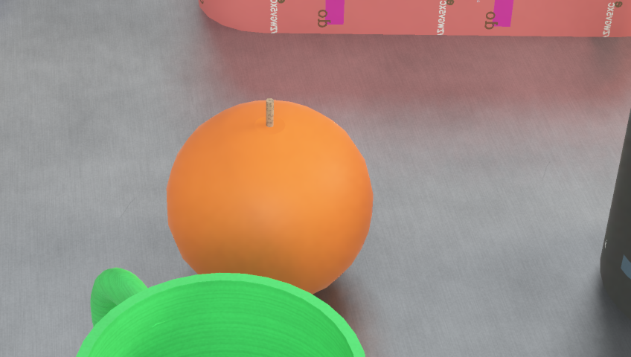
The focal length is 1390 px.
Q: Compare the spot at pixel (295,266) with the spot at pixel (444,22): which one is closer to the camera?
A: the spot at pixel (295,266)
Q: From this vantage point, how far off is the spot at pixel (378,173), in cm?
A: about 55.1 cm
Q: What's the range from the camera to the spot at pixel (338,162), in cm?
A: about 46.2 cm
